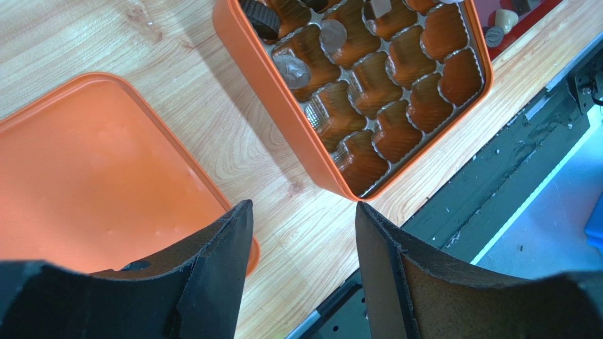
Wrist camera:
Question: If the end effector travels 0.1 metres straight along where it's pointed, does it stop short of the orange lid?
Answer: No

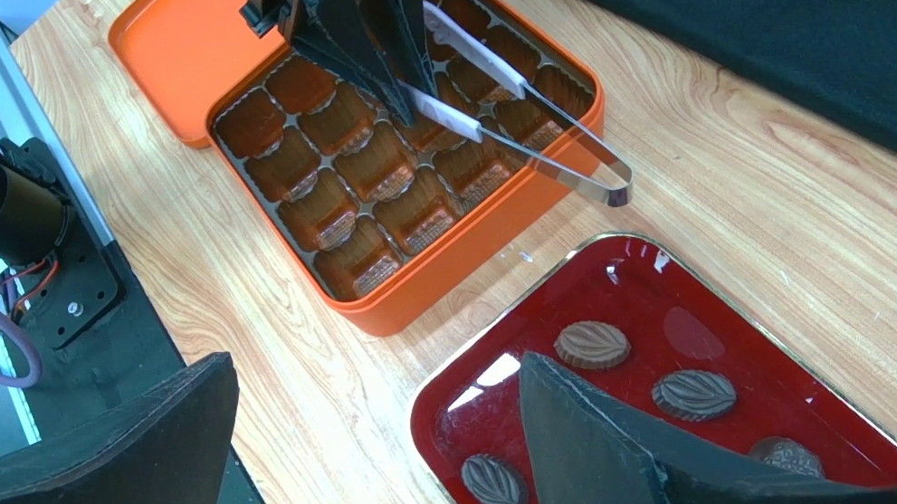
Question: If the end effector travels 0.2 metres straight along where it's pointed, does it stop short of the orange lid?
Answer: Yes

